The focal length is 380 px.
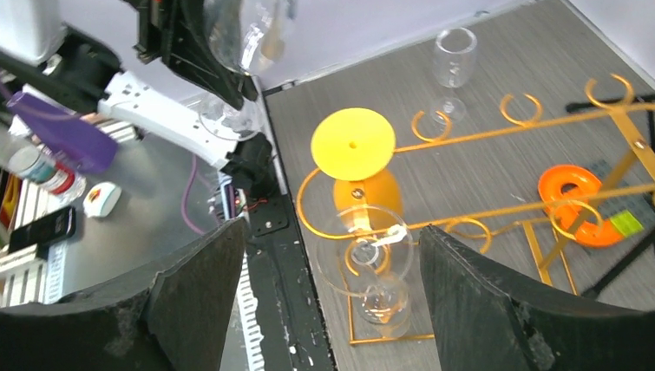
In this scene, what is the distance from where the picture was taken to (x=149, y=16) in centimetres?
31.1

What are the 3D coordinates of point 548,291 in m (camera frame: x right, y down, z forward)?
(0.047, 0.023, 0.079)

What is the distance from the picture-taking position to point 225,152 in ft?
1.95

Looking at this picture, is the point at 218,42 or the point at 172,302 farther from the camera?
the point at 218,42

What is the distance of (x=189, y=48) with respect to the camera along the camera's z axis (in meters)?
0.34

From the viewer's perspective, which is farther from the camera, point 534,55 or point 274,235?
point 534,55

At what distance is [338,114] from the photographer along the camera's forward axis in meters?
0.35

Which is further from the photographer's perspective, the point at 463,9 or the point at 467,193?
the point at 463,9

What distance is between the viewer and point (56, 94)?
19.33 inches

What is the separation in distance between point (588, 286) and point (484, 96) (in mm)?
392

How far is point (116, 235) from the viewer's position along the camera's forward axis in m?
0.76

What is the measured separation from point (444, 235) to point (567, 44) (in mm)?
851

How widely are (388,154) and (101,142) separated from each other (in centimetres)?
76.1

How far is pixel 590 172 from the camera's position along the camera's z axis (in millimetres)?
594

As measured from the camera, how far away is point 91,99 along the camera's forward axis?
19.88 inches

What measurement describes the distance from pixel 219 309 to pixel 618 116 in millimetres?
349

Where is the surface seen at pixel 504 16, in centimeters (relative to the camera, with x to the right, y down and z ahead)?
(40.3, -38.5, 83.8)

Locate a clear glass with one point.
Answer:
[374,254]
